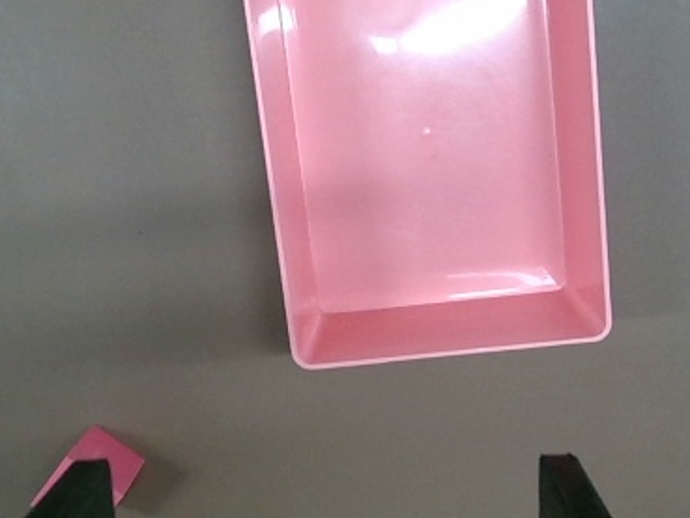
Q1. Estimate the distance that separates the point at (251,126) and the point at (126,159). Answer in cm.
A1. 11.4 cm.

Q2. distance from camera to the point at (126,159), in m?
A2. 0.632 m.

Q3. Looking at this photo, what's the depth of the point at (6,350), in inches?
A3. 27.0 in.

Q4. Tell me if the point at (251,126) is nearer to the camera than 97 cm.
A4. Yep.

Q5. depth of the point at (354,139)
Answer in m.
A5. 0.614 m.

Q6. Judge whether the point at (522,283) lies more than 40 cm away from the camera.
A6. Yep.

